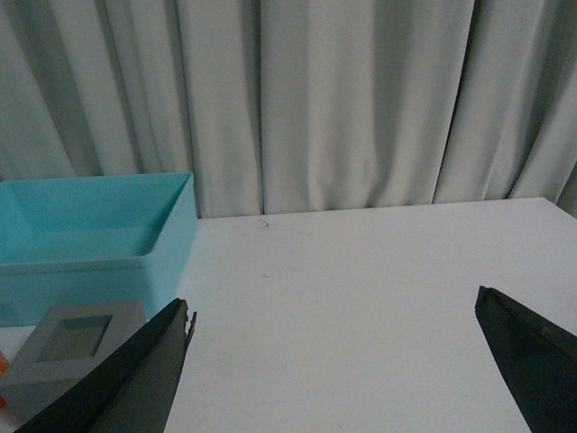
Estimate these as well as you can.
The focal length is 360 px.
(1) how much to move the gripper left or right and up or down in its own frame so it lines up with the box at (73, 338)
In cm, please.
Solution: 22.1 cm left, 20.7 cm down
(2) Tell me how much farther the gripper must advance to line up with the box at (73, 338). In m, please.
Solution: 0.169 m
